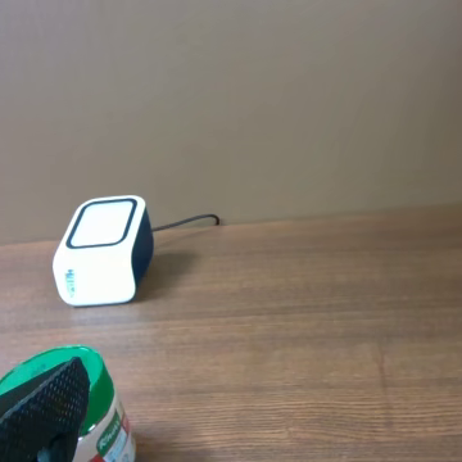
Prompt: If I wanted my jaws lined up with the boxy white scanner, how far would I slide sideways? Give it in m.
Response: Left: 0.21 metres.

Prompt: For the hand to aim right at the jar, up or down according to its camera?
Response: Down.

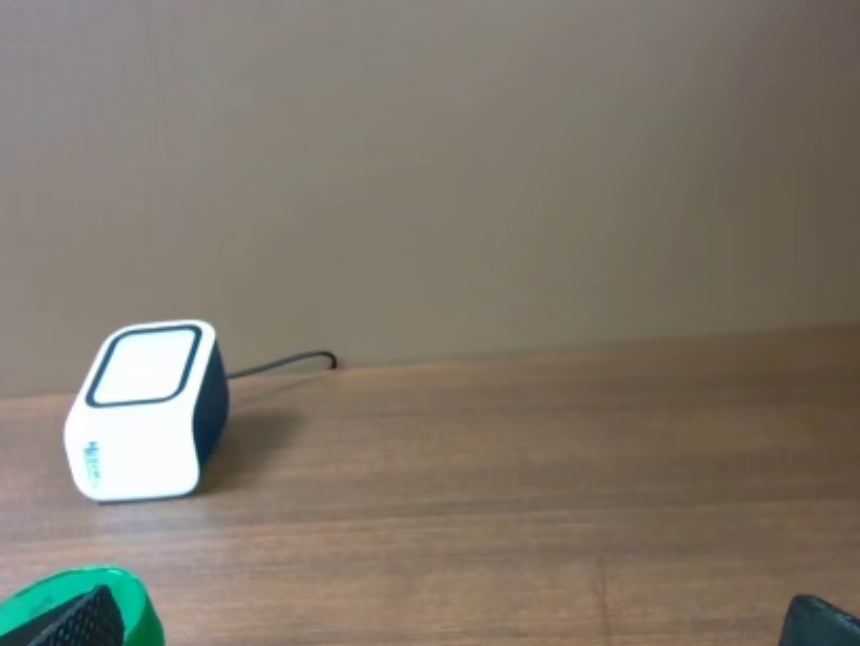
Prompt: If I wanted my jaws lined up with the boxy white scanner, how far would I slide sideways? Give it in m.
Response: Left: 0.21 metres.

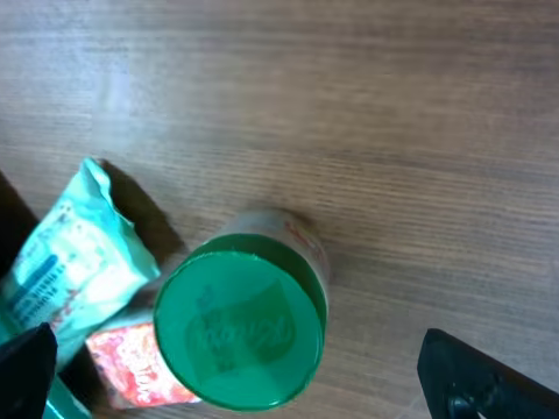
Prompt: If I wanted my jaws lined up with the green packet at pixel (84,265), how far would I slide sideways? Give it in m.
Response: Left: 0.09 metres.

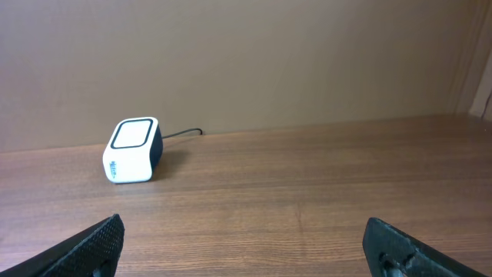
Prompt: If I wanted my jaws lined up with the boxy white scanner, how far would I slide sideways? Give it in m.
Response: Left: 0.21 metres.

